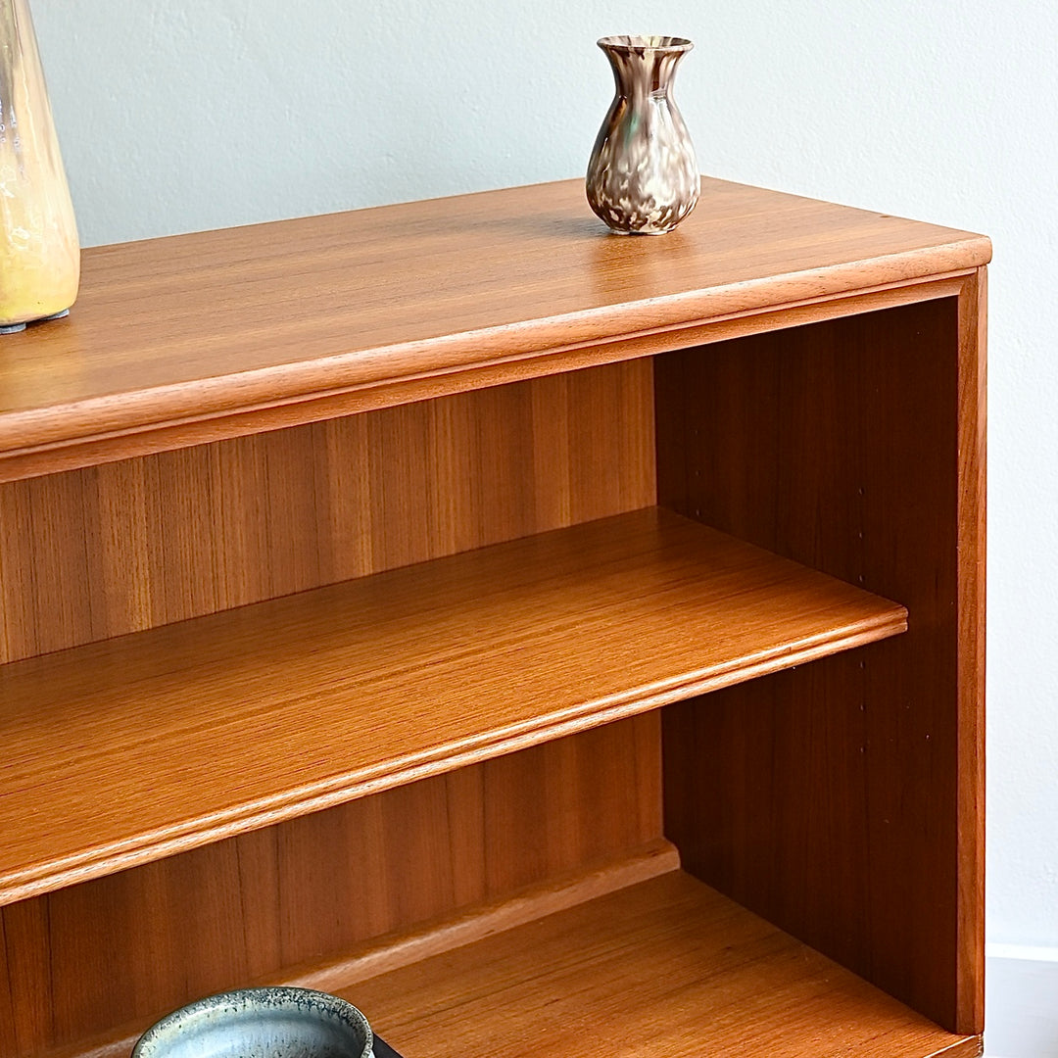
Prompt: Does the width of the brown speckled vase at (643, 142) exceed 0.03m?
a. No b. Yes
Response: b.

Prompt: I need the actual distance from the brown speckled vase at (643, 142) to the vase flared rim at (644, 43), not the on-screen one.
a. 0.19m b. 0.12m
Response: b.

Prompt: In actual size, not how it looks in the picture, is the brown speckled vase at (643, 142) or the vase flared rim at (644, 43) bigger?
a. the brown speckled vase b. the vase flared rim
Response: a.

